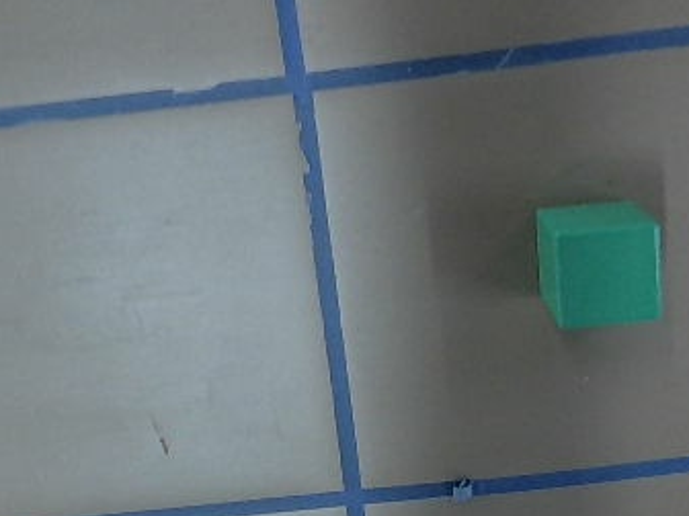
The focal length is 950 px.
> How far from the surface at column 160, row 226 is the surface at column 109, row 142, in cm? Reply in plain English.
The distance is about 5.0 cm.
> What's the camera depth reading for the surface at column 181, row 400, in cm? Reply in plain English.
I'd estimate 52.1 cm.
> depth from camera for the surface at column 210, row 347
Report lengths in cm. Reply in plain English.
Around 51.2 cm.
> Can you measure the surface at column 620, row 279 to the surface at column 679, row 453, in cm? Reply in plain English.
Best guess: 14.1 cm.
